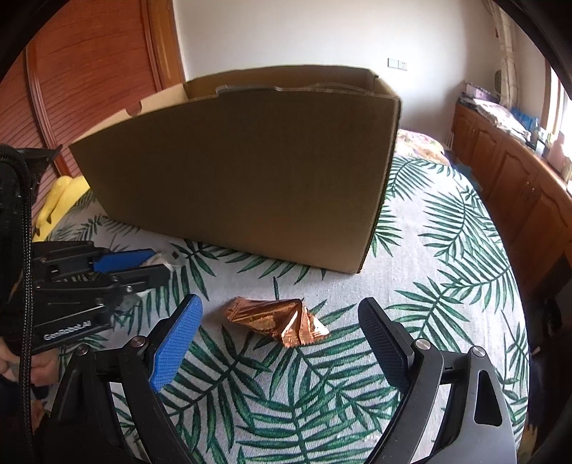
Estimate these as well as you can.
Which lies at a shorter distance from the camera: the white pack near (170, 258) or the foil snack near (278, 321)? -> the foil snack
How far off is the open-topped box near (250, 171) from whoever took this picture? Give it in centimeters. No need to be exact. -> 11 cm
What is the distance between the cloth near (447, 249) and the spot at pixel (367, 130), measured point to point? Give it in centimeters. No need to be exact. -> 15 cm
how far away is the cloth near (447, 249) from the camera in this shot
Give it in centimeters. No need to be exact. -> 16 cm
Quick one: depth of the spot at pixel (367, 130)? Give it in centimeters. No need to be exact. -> 8 cm
